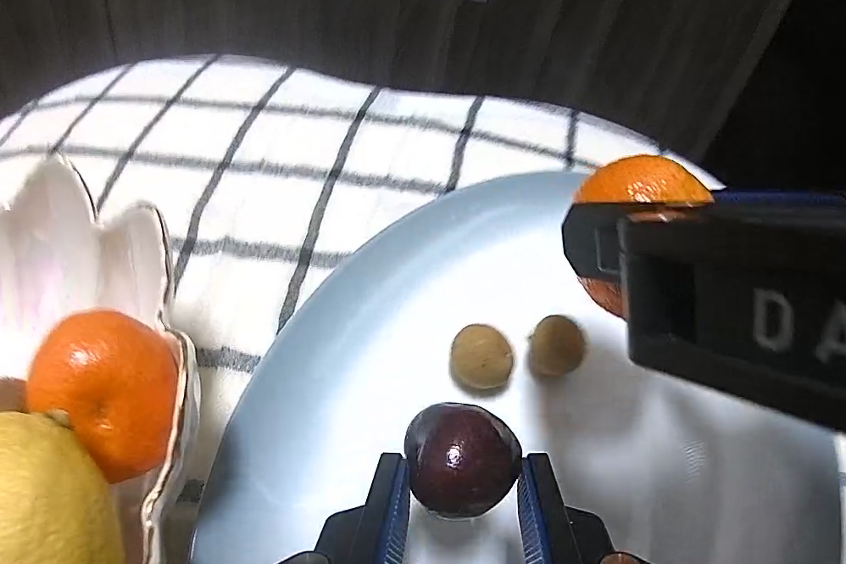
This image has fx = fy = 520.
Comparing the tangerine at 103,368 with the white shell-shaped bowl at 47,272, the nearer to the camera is the tangerine.
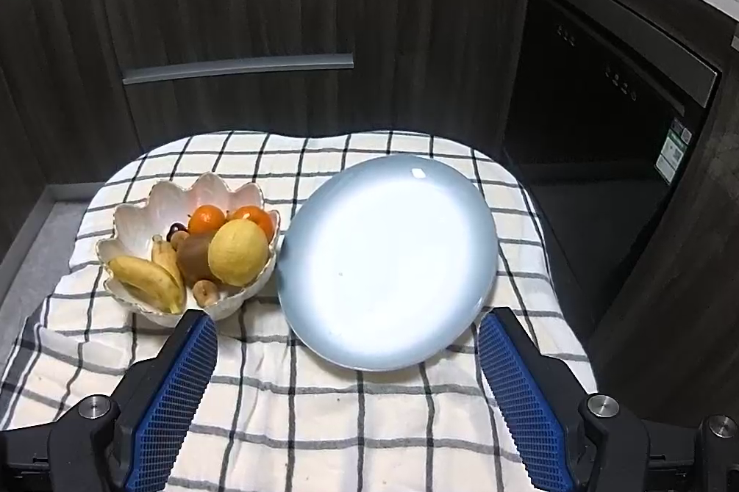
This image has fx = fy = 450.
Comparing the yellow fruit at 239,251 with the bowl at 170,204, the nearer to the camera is the yellow fruit.
